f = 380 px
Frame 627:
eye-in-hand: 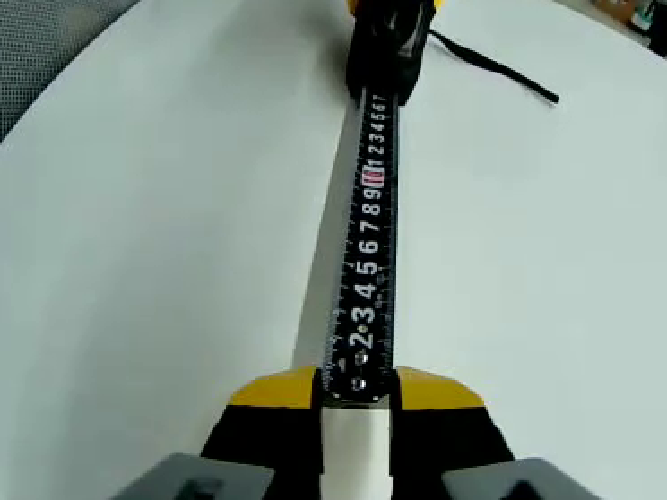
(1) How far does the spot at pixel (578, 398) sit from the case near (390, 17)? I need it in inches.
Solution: 9.0 inches
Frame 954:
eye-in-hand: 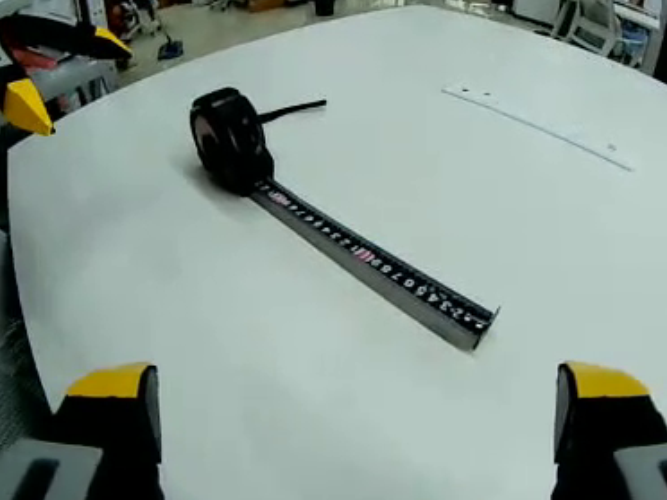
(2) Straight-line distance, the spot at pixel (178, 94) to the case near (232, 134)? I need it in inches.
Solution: 11.6 inches
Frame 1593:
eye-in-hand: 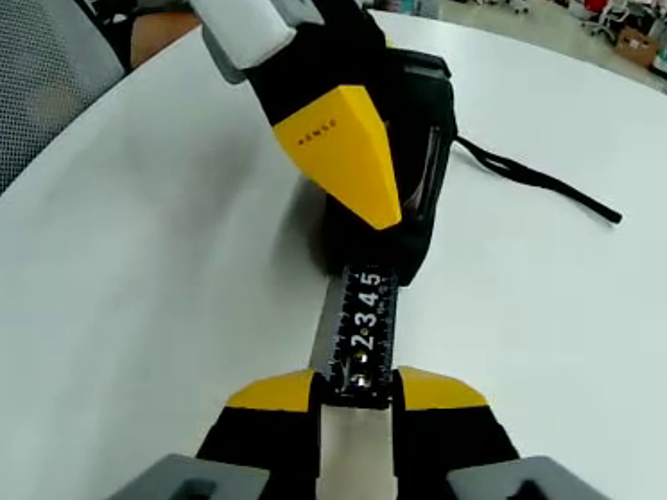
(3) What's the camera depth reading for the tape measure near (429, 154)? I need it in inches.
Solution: 5.0 inches
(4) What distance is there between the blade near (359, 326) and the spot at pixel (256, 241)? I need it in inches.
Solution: 2.9 inches
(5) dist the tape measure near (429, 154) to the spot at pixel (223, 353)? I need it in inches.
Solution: 4.3 inches
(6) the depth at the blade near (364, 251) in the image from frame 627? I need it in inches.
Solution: 5.9 inches
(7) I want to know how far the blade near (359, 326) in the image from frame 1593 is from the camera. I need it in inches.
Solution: 5.3 inches
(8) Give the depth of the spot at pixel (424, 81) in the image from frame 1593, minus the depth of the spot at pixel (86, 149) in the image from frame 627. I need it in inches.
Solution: -2.5 inches
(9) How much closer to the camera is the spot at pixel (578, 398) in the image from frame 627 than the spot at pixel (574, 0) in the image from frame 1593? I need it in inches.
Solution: 130.7 inches
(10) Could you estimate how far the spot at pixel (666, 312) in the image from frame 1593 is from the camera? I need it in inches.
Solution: 6.2 inches
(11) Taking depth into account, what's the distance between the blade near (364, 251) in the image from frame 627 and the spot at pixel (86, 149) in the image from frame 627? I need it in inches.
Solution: 6.8 inches
